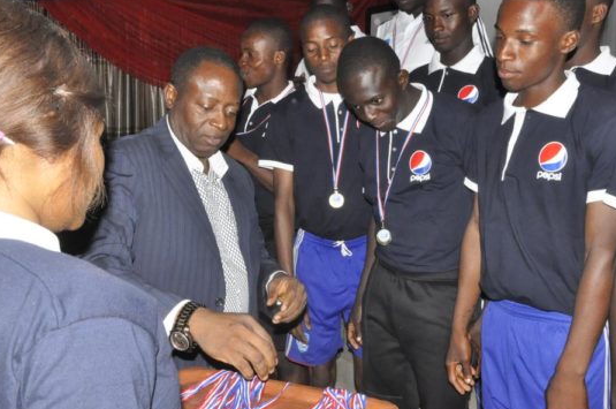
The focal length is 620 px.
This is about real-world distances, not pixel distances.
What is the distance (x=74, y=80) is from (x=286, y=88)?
2.85m

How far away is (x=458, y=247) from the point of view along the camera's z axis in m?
2.43

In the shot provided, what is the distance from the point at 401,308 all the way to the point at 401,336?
131mm

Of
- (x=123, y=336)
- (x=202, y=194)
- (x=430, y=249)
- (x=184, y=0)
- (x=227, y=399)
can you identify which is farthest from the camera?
(x=184, y=0)

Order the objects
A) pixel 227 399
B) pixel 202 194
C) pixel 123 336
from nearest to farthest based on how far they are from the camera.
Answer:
pixel 123 336
pixel 227 399
pixel 202 194

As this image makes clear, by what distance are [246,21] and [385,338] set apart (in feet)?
16.5

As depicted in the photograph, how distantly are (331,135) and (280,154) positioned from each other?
11.2 inches

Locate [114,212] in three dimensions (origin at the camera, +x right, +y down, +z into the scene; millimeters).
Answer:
(-561, 23, 1803)

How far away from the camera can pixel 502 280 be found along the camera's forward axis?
197 centimetres

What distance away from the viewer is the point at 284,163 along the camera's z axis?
3.04m

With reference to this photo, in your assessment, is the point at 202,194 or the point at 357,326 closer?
the point at 202,194

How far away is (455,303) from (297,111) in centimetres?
126

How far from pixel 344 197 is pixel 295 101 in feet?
1.86

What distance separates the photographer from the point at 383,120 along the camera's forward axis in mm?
2484

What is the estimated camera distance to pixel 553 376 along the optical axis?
182cm

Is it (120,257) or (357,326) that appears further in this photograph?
(357,326)

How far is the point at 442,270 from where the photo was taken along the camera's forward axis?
242 centimetres

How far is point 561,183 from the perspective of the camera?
1.83m

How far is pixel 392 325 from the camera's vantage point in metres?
2.52

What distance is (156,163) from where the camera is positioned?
1.94 meters

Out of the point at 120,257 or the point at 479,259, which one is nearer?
the point at 120,257

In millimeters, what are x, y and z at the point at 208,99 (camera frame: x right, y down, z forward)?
(-339, -359, 2117)

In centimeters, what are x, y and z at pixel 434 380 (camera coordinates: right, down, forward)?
(50, 70, 244)
